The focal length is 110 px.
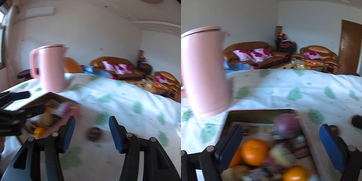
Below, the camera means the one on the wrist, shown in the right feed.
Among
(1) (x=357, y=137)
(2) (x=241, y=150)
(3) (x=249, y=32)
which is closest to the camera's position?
(2) (x=241, y=150)

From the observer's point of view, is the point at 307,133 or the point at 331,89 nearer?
the point at 307,133

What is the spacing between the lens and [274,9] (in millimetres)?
3755

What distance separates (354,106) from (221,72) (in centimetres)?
43.6

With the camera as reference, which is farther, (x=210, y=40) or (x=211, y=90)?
(x=211, y=90)

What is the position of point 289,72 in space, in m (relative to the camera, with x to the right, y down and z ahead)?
(0.067, -0.070, 0.422)

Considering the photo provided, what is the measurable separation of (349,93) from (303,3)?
4691 millimetres

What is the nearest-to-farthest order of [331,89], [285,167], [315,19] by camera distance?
[285,167]
[331,89]
[315,19]

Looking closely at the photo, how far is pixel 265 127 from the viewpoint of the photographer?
240mm

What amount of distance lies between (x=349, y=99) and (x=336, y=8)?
4.53 meters

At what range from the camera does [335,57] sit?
3231mm

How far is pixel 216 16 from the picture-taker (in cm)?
197.3

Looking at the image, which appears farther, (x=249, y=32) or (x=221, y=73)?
(x=249, y=32)

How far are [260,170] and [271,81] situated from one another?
31.3 cm

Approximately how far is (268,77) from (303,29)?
4.31 m

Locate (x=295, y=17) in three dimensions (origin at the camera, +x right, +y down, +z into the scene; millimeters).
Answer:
(912, -2953, 3754)

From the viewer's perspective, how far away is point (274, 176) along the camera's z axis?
0.370 feet

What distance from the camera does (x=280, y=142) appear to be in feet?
0.56

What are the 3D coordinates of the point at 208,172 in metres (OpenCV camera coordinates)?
(-0.041, 0.050, 0.048)

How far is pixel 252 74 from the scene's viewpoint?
41.0cm

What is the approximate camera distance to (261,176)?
109 millimetres

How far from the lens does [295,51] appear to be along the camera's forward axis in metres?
4.21

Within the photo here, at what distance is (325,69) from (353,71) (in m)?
1.68
